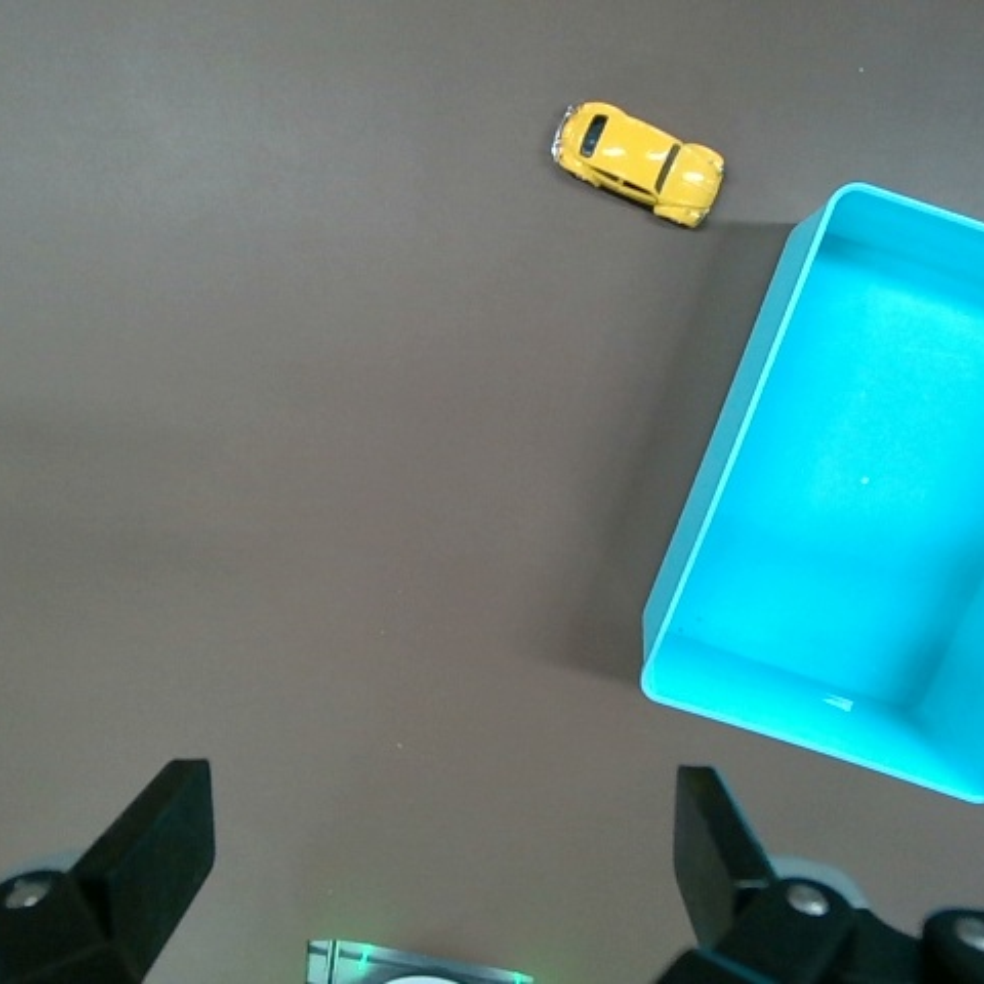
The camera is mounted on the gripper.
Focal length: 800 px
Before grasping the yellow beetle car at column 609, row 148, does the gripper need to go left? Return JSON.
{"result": false}

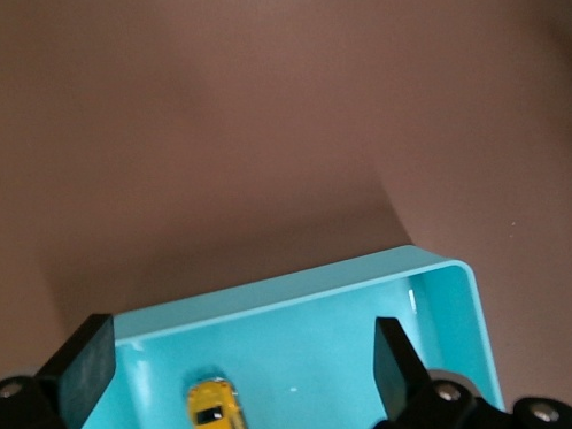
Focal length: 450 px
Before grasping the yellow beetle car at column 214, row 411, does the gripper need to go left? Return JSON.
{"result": true}

